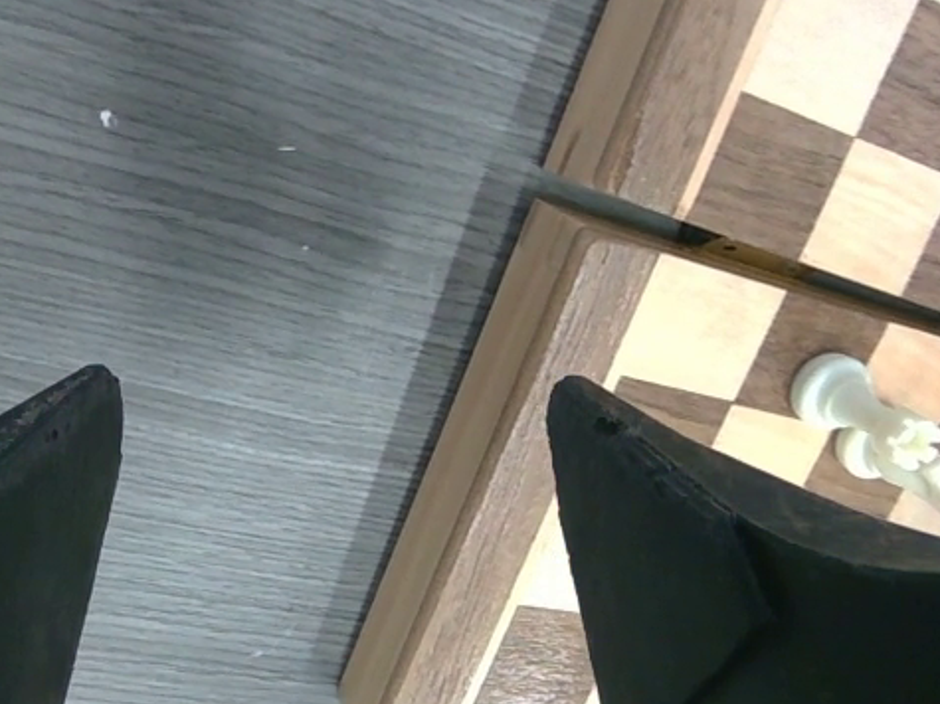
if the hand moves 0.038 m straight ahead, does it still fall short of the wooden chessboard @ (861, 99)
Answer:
Yes.
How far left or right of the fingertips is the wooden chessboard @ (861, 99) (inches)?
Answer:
Right by 4.3 in.
